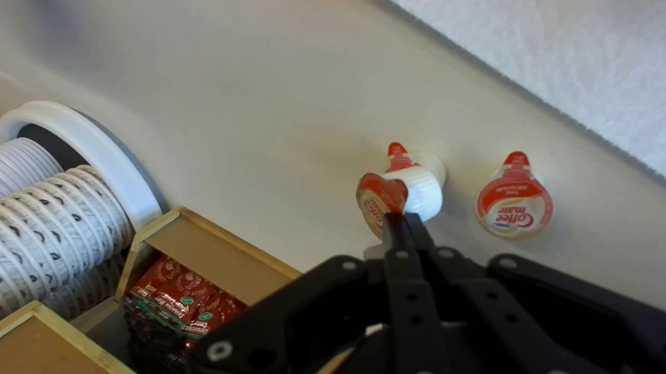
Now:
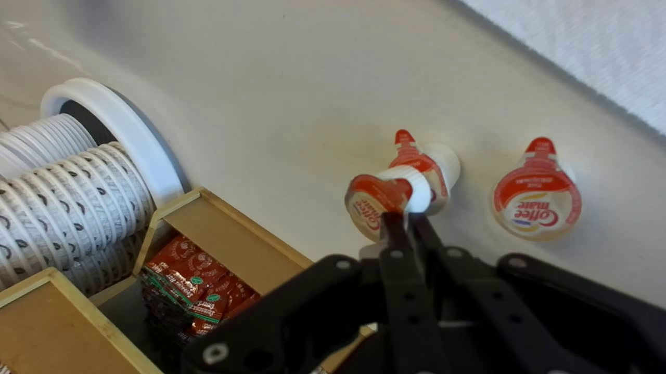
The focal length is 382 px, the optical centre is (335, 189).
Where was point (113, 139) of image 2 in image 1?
[83, 162]
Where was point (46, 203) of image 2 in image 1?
[19, 235]
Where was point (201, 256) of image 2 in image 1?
[188, 276]
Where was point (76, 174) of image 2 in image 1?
[48, 202]
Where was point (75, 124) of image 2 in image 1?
[37, 149]
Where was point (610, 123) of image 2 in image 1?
[571, 136]
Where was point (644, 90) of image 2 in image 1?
[599, 109]
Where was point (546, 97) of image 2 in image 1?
[516, 114]
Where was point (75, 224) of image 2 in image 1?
[51, 254]
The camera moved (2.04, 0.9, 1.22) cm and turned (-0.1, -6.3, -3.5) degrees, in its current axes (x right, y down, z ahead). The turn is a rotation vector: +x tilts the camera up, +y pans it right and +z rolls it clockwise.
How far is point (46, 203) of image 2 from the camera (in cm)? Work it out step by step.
Same point in image 1: (19, 235)
Lens distortion: small
Corrected for the turn = (19, 235) rotated by (0.1, 6.3, 3.5) degrees = (82, 214)
Shift in x = 82 - 46 = 36 px
Pixels from centre = 82 - 335 = -253 px
Depth = (focal length · move right - pixels from centre · move ahead) / shift = (382 · 2.04 - (-253) · 1.22) / 36 = (779.28 - (-308.66)) / 36 = 1087.94 / 36 = 30.2 cm
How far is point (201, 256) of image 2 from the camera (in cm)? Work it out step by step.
Same point in image 1: (188, 276)
Lens distortion: small
Corrected for the turn = (188, 276) rotated by (0.1, 6.3, 3.5) degrees = (230, 265)
Shift in x = 230 - 201 = 29 px
Pixels from centre = 230 - 335 = -105 px
Depth = (focal length · move right - pixels from centre · move ahead) / shift = (382 · 2.04 - (-105) · 1.22) / 29 = (779.28 - (-128.1)) / 29 = 907.38 / 29 = 31.3 cm
